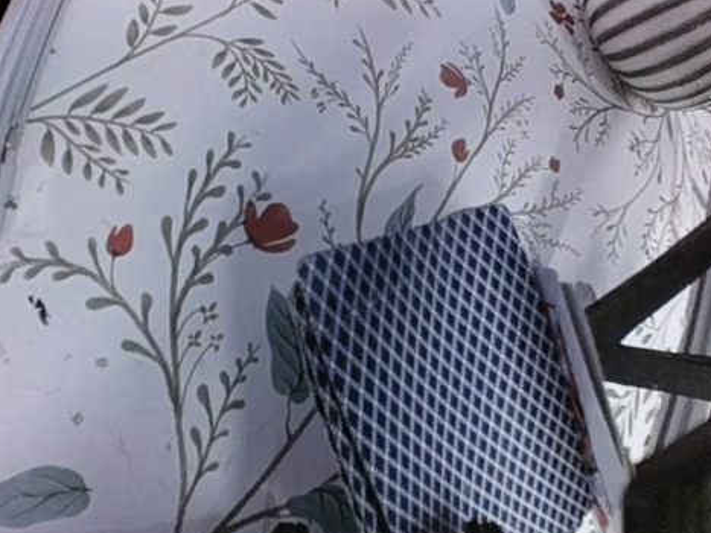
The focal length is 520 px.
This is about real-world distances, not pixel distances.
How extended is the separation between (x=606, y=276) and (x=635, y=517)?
157 millimetres

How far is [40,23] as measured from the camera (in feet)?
0.21

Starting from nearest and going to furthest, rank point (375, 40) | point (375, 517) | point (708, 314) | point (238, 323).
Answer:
point (375, 517), point (238, 323), point (375, 40), point (708, 314)

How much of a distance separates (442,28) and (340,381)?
125 millimetres

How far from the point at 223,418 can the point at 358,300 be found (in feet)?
0.12

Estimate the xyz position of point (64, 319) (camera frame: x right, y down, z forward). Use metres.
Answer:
(-0.053, 0.009, 0.085)

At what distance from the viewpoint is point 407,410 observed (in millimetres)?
86

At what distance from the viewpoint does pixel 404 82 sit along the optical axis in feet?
0.46

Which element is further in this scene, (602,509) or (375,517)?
(602,509)

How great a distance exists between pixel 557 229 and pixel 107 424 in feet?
0.48

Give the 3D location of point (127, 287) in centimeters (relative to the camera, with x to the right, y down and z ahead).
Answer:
(-4.3, 0.4, 9.2)

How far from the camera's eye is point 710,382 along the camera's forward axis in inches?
4.57

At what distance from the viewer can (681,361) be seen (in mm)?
119

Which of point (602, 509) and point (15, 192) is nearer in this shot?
point (15, 192)

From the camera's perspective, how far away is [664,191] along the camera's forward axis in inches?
8.78

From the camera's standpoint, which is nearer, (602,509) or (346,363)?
(346,363)

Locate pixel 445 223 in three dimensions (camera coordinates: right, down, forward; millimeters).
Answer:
(18, -9, 102)

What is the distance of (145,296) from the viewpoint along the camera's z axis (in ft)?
0.31

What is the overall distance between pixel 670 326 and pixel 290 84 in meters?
0.19

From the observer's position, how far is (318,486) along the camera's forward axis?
103mm

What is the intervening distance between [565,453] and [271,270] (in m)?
0.08

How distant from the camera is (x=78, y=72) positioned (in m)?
0.09

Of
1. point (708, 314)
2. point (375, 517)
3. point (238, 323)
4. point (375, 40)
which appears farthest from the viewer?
point (708, 314)
